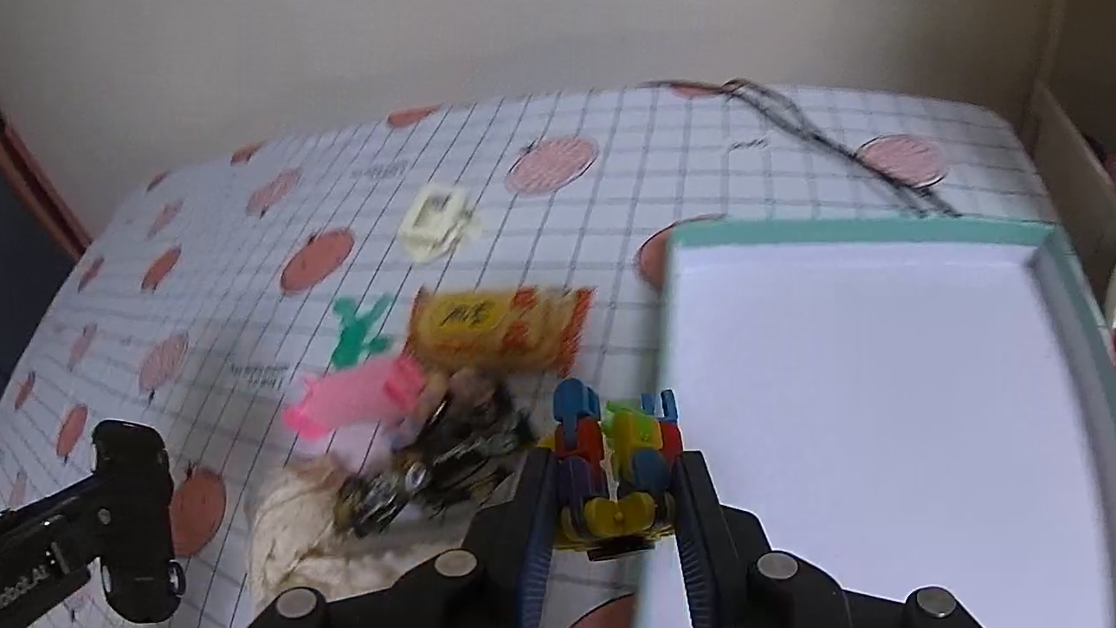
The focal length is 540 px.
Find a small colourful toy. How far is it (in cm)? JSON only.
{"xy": [621, 517], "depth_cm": 11.5}
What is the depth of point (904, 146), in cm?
33.1
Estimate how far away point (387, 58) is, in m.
0.520
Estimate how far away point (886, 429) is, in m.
0.211
